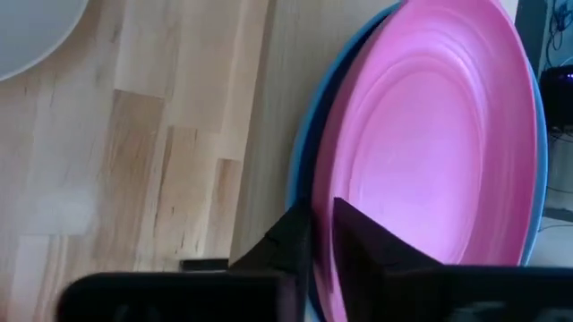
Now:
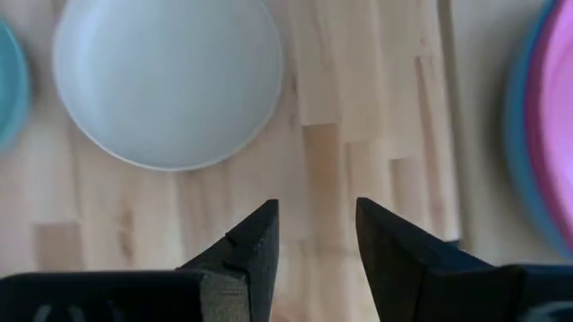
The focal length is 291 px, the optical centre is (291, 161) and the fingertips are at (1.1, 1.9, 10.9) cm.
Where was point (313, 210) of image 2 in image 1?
[104, 198]
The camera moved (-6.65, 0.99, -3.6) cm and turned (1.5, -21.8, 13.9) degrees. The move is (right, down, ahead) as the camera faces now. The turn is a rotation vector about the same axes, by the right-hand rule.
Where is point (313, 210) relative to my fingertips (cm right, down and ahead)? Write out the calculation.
In image 1: (104, 198)
Lens distortion: small
Corrected for the turn = (104, 198) rotated by (-1.5, 21.8, -13.9) degrees = (246, 226)
Shift in x = 246 − 313 = -67 px
Pixels from centre = 246 − 291 = -45 px
Depth = (focal length × move right − pixels from centre × move ahead) / shift = (291 × (-6.65) − (-45) × (-3.6)) / (-67) = (-1935.15 − 162) / (-67) = -2097.15 / (-67) = 31.3 cm
Right of the camera = (x − centre x) × depth / focal length = (313 − 291) × 31.3 / 291 = 2.4 cm
Down from the camera = (y − centre y) × depth / focal length = (210 − 161) × 31.3 / 291 = 5.3 cm
From the fingertips = (right, down, depth) − fingertips = (2.4, 5.3, 31.3) − (1.1, 1.9, 10.9) = (1.3, 3.4, 20.4) cm
Would closing now pinch that exact spot? no
